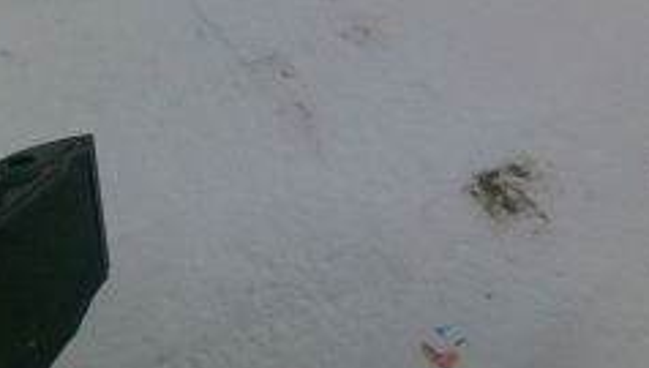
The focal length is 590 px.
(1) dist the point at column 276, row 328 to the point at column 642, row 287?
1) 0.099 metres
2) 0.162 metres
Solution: 1)
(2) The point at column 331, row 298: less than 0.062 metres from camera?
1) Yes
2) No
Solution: 2)
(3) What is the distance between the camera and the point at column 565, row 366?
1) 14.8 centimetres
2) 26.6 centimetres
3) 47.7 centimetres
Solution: 1)
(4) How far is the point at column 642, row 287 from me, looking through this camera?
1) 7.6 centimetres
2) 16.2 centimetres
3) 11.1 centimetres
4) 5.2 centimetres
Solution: 2)
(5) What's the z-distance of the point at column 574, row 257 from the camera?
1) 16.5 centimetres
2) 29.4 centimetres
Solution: 1)
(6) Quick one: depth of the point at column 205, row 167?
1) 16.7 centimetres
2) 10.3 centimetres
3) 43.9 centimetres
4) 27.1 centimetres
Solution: 1)
